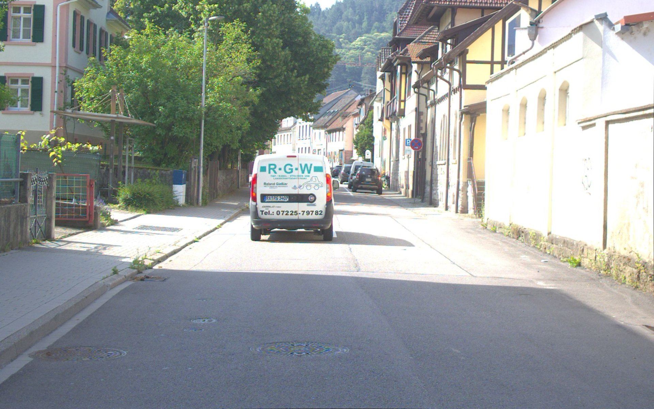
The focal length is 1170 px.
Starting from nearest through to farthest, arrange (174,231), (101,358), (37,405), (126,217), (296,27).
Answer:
1. (37,405)
2. (101,358)
3. (174,231)
4. (126,217)
5. (296,27)

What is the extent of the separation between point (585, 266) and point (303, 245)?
596cm

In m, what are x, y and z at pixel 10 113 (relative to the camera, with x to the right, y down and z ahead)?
(-14.28, -3.91, 52.91)

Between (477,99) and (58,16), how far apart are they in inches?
831

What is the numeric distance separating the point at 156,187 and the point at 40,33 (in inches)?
865

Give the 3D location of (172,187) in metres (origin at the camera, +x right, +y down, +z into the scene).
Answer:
(-4.57, -0.36, 34.95)

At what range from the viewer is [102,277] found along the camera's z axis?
1497 centimetres

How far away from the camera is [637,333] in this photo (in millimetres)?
11928

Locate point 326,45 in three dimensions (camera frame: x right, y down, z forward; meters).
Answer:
(0.06, -7.40, 56.09)

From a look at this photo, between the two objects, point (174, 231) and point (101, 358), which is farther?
point (174, 231)

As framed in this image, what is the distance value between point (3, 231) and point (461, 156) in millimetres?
30003

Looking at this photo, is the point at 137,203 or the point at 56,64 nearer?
the point at 137,203

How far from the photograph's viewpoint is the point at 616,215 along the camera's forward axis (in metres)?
17.7

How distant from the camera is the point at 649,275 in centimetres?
1550

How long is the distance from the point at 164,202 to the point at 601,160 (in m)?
17.7

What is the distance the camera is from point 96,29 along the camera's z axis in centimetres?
5714

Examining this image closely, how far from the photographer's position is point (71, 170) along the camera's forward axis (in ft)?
82.9

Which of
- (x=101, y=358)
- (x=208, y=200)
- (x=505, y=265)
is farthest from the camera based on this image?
(x=208, y=200)

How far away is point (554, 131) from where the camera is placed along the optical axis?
79.5ft

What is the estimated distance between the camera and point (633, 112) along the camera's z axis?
1929cm

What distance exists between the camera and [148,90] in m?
39.7

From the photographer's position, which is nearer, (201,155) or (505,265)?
(505,265)

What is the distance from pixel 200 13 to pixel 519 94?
93.4ft
